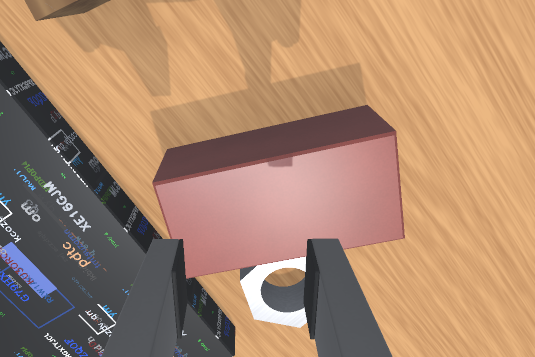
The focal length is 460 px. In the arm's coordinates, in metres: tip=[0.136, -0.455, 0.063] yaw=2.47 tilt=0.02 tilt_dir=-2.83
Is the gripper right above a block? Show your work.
Block: pixel (282, 190)
Spot straight below the gripper: (243, 195)
Offset right in the picture: about 0.014 m
Offset up in the picture: about 0.002 m
Picture right, in the arm's axes = (cos(yaw), sin(yaw)) = (cos(2.47), sin(2.47)) = (-0.783, 0.622)
Picture up, in the arm's axes = (-sin(yaw), cos(yaw)) = (-0.622, -0.783)
Move = offset right * picture right + offset up * picture up = 0.014 * (-0.783, 0.622) + 0.002 * (-0.622, -0.783) = (-0.012, 0.007) m
New position = tip + move = (0.136, -0.455) + (-0.012, 0.007) = (0.124, -0.448) m
Distance to move = sqrt((-0.012)^2 + 0.007^2) = 0.014 m
Lined up (within 0.02 m)? 0.014 < 0.02, so yes
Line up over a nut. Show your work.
Nut: pixel (274, 296)
Spot straight below the gripper: (243, 195)
Offset right in the picture: about 0.015 m
Offset up in the picture: about -0.067 m
Picture right, in the arm's axes = (cos(yaw), sin(yaw)) = (cos(2.47), sin(2.47)) = (-0.783, 0.622)
Picture up, in the arm's axes = (-sin(yaw), cos(yaw)) = (-0.622, -0.783)
Move = offset right * picture right + offset up * picture up = 0.015 * (-0.783, 0.622) + (-0.067) * (-0.622, -0.783) = (0.030, 0.062) m
New position = tip + move = (0.136, -0.455) + (0.030, 0.062) = (0.166, -0.393) m
Distance to move = sqrt(0.030^2 + 0.062^2) = 0.069 m
Lined up already (within 0.02 m)? 0.069 >= 0.02, so no
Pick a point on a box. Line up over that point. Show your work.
Box: pixel (14, 222)
Spot straight below the gripper: (243, 195)
Offset right in the picture: about -0.097 m
Offset up in the picture: about -0.020 m
Picture right, in the arm's axes = (cos(yaw), sin(yaw)) = (cos(2.47), sin(2.47)) = (-0.783, 0.622)
Picture up, in the arm's axes = (-sin(yaw), cos(yaw)) = (-0.622, -0.783)
Move = offset right * picture right + offset up * picture up = -0.097 * (-0.783, 0.622) + (-0.020) * (-0.622, -0.783) = (0.088, -0.045) m
New position = tip + move = (0.136, -0.455) + (0.088, -0.045) = (0.224, -0.500) m
Distance to move = sqrt(0.088^2 + (-0.045)^2) = 0.099 m
Lined up already (within 0.02 m)? 0.099 >= 0.02, so no
